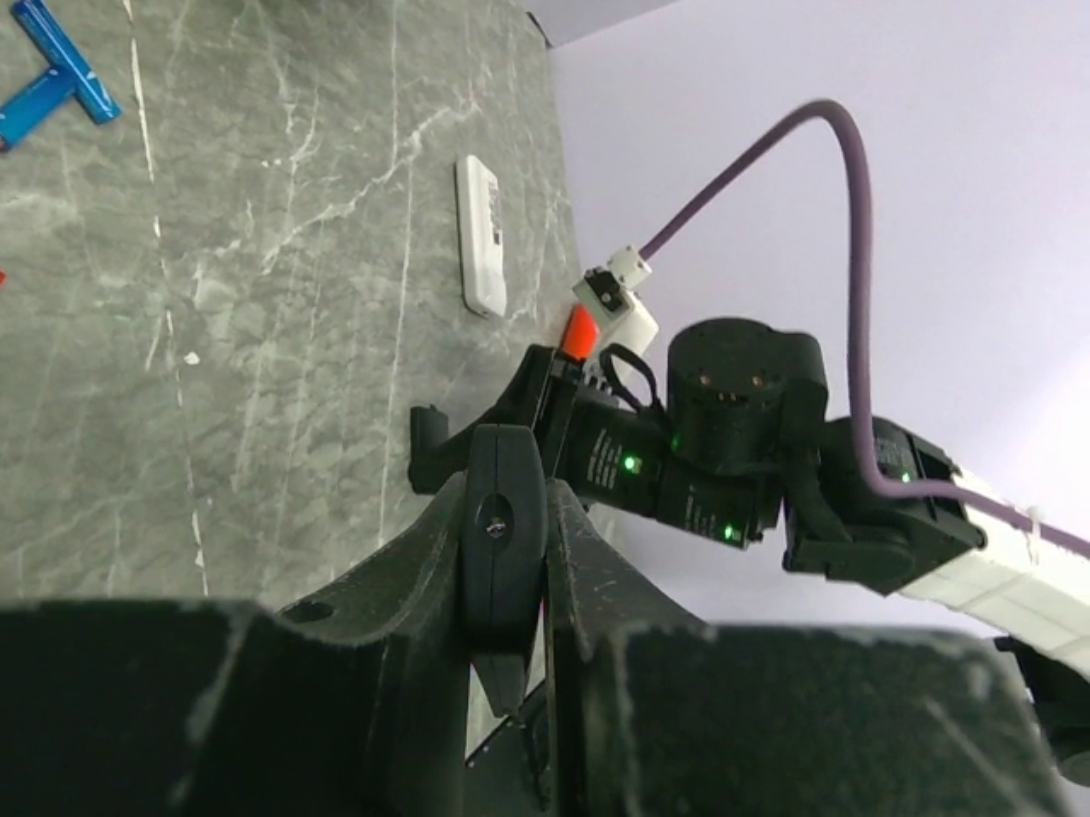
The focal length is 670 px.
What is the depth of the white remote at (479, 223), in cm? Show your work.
True span ≈ 13.5 cm
Edges: (475, 156), (486, 316)
Apparent span = √((486 - 475)² + (316 - 156)²) = 160 px
Distance from the camera = focal length × true span / apparent span = 670 × 13.5 / 160 = 56.5 cm
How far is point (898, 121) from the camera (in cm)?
73.1
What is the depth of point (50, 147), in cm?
24.0
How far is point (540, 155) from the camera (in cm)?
75.5
